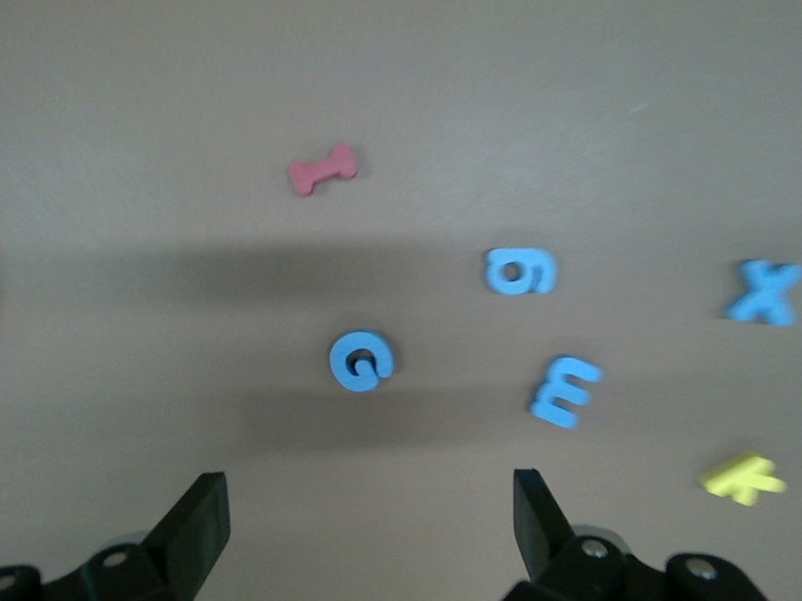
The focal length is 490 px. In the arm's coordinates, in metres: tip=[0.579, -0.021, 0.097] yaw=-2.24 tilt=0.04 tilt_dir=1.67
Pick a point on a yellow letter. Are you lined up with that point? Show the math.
Yellow letter: at (742, 476)
Going straight down, the gripper lands at: (387, 389)
Error right in the image: about 0.189 m
Error up in the image: about -0.048 m
Image right, in the arm's axes = (cos(yaw), sin(yaw)) = (cos(-2.24), sin(-2.24)) = (-0.620, -0.784)
Image up, in the arm's axes = (-sin(yaw), cos(yaw)) = (0.784, -0.620)
Move = error right * image right + error up * image up = 0.189 * (-0.620, -0.784) + (-0.048) * (0.784, -0.620) = (-0.155, -0.118) m
Target = tip + move = (0.579, -0.021) + (-0.155, -0.118) = (0.424, -0.139) m
Length of the move = sqrt((-0.155)^2 + (-0.118)^2) = 0.195 m
Lined up (within 0.02 m)? 0.195 >= 0.02, so no
